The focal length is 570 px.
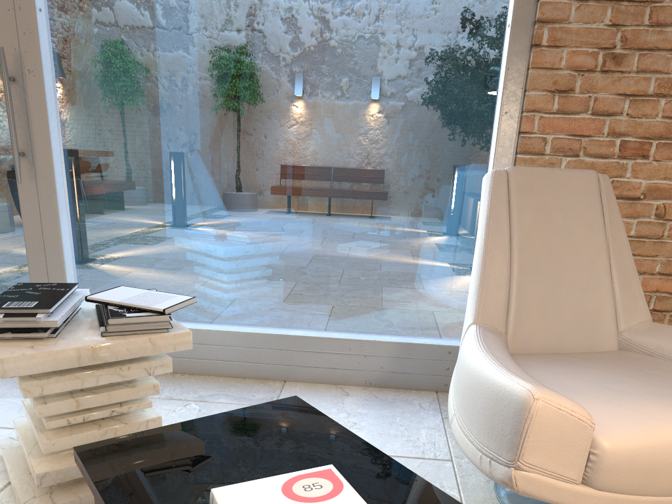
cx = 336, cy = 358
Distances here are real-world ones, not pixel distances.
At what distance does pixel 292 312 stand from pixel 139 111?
41.3 inches

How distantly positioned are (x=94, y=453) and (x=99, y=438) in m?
0.42

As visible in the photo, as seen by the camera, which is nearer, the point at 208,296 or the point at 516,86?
the point at 516,86

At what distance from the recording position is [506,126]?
223cm

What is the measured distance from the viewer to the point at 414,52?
7.30 feet

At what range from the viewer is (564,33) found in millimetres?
2083

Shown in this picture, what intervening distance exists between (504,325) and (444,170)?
83 cm

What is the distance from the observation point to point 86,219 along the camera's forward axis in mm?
2542

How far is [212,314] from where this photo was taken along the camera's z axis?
264cm

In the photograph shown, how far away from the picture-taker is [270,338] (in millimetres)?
2594

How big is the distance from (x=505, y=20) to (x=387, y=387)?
1541mm

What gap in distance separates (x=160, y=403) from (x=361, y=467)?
1.34 metres

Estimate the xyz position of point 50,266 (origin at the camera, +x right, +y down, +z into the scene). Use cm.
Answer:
(-128, -41, 256)

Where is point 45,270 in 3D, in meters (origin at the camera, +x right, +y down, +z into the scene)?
(-1.30, -0.39, 2.57)

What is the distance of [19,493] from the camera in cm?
162

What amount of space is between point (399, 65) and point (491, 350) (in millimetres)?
1324

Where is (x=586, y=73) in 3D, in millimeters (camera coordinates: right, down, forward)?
(928, -1055, 2120)

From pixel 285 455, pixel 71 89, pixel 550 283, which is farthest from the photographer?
pixel 71 89

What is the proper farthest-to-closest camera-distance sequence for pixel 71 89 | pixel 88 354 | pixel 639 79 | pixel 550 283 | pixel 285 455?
pixel 71 89 > pixel 639 79 > pixel 550 283 > pixel 88 354 > pixel 285 455

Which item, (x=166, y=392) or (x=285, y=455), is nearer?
(x=285, y=455)

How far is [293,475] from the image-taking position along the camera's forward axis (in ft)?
3.70

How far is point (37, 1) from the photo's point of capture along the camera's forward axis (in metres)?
2.23

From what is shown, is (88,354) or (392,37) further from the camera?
(392,37)
